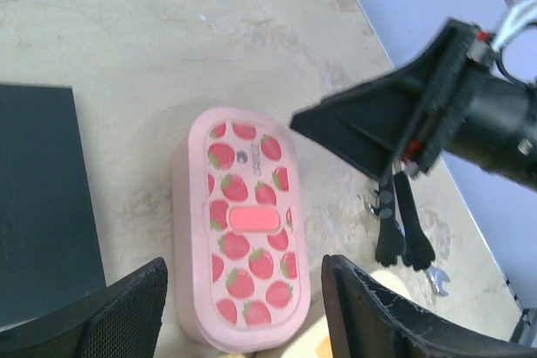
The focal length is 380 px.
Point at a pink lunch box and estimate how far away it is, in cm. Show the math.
Location: (242, 291)
Edges: (231, 108), (246, 352)
Size in the image = sqrt((246 - 231)**2 + (352 - 108)**2) = 244 px
Real size ~ 19.1 cm
Distance = focal length * real size / size in the image = 380 * 19.1 / 244 = 29.7 cm
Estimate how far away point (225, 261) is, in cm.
27.5
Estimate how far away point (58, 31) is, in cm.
30.7
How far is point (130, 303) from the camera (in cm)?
10.1
